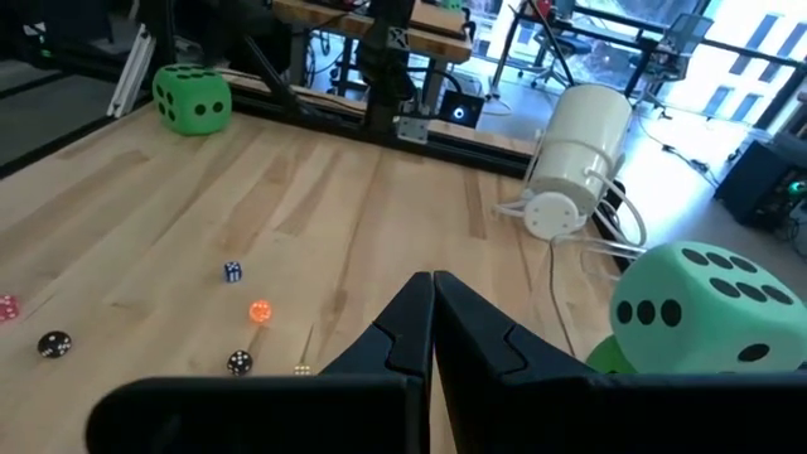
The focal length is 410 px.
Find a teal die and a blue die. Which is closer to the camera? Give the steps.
Teal die: at (189, 87), depth ≈ 54.8 cm
Blue die: at (231, 266), depth ≈ 38.2 cm
Depths: 38.2 < 54.8
Closer: blue die
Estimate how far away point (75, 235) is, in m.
0.388
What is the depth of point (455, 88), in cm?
224.3
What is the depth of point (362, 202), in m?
0.542
